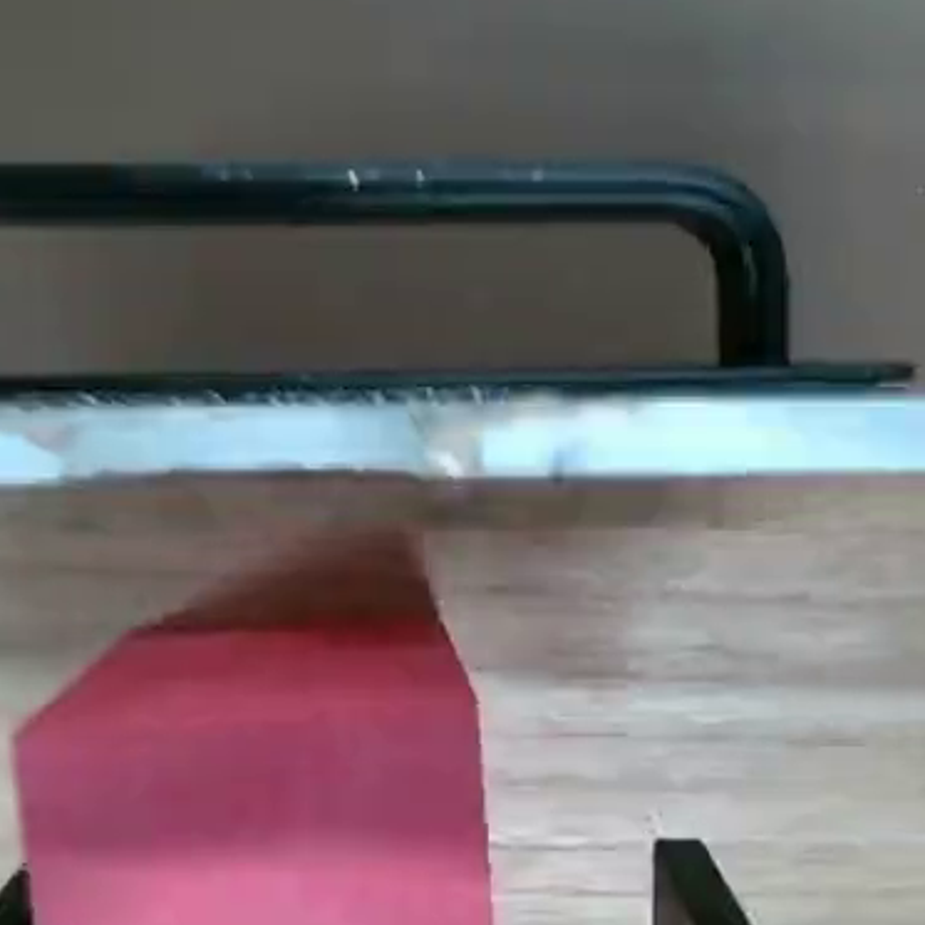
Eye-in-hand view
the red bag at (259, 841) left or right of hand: Left.
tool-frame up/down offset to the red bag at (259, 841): Up by 20 millimeters.
